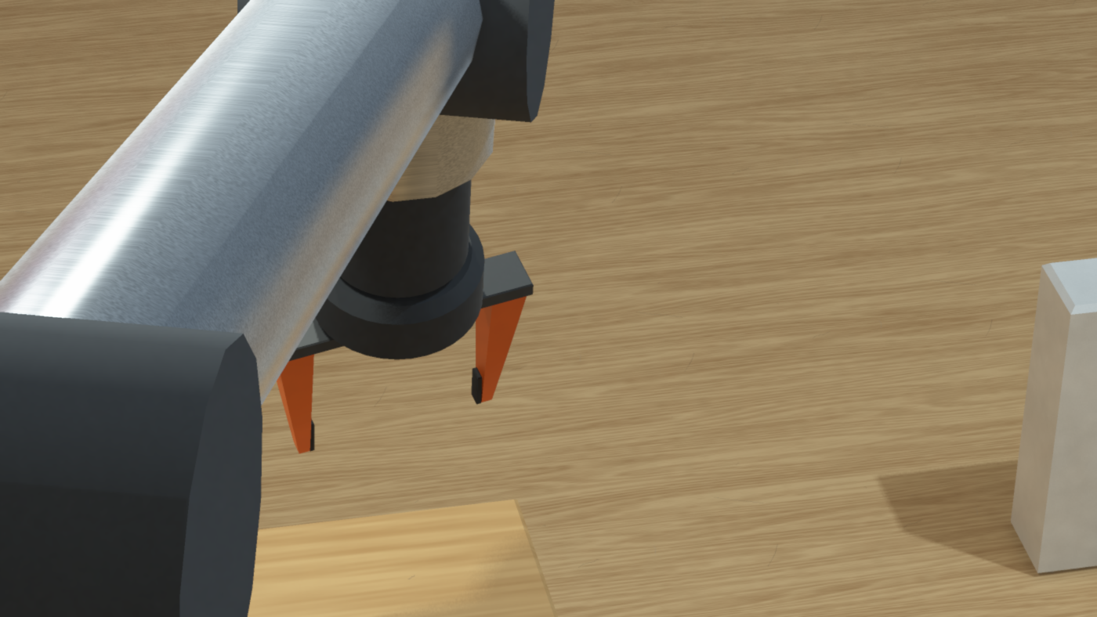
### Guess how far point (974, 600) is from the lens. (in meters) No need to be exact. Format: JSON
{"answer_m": 2.4}

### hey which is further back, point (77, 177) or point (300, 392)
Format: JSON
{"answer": "point (77, 177)"}

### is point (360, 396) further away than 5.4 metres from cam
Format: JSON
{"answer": false}

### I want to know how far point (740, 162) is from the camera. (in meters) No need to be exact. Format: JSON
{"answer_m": 2.8}

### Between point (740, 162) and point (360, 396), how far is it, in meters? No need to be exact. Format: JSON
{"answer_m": 0.4}

